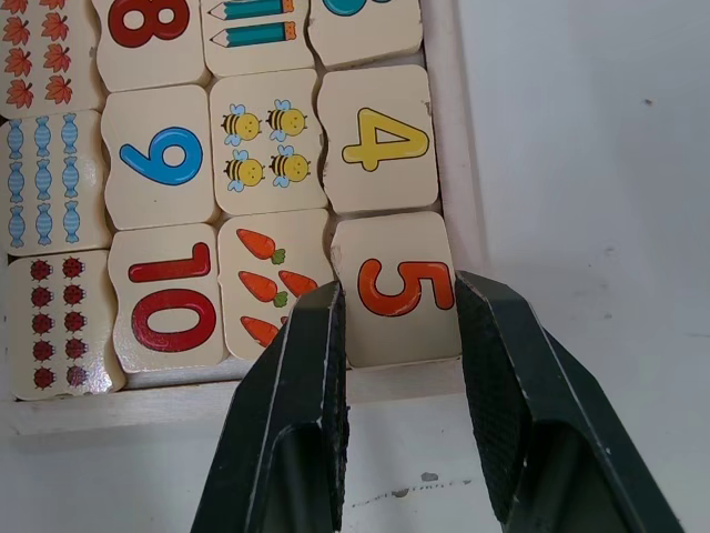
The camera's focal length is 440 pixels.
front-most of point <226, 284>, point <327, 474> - Point <327, 474>.
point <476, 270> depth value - 10.7cm.
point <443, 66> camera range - 10.7cm.
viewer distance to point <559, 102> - 10.8cm.
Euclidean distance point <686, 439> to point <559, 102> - 8.8cm.
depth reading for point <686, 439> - 10.4cm.
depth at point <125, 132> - 10.9cm.
